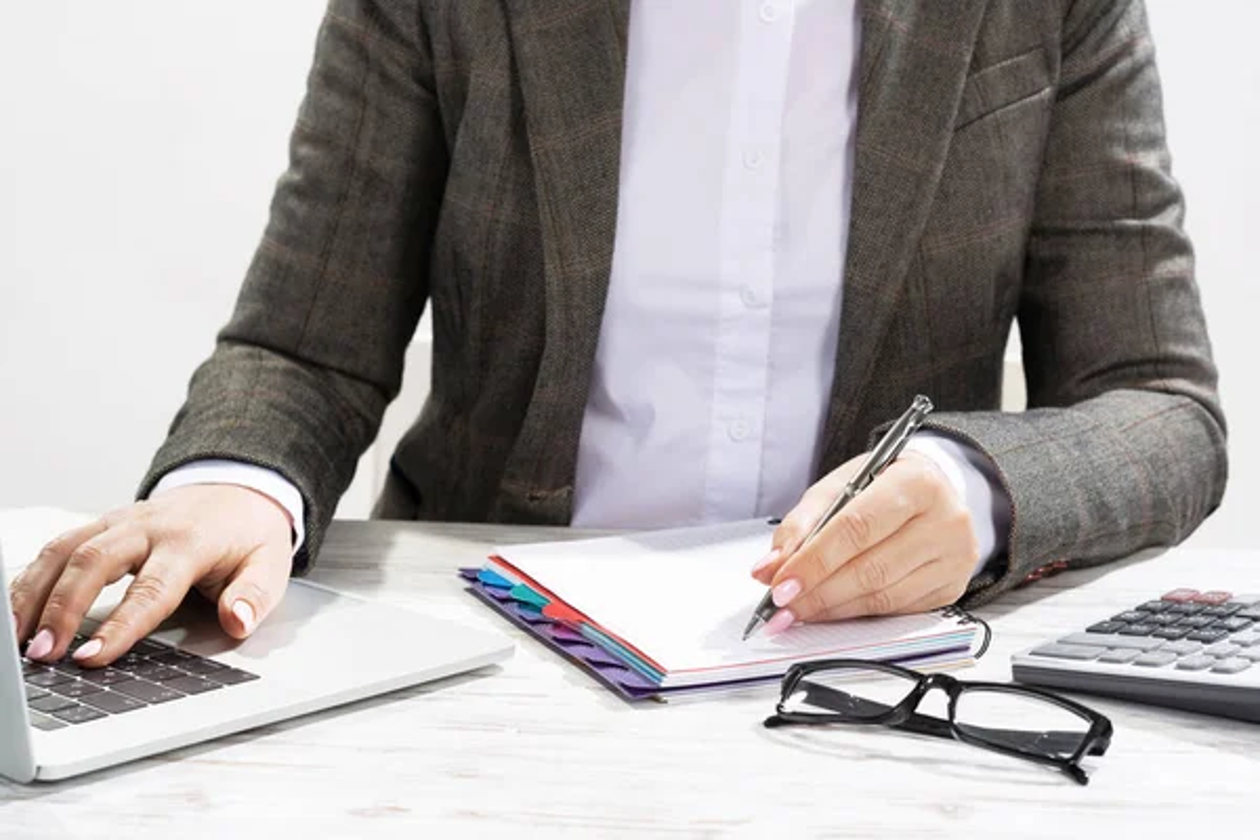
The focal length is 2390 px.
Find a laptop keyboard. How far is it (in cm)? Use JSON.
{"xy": [120, 683], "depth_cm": 94.7}
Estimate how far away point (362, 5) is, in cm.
136.2
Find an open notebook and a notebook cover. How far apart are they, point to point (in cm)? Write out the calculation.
Open notebook: pixel (687, 610), depth ≈ 105.2 cm
Notebook cover: pixel (616, 666), depth ≈ 100.2 cm
Gap in the image plane ≈ 3.7 cm
Depth gap = 105.2 − 100.2 = 5.0 cm
Distance = √(gap in the image plane² + depth gap²) = √(3.7² + 5.0²) = 6.2 cm
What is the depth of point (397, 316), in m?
1.376
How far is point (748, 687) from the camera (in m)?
0.988
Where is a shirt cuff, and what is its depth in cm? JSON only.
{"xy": [240, 479], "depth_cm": 116.1}
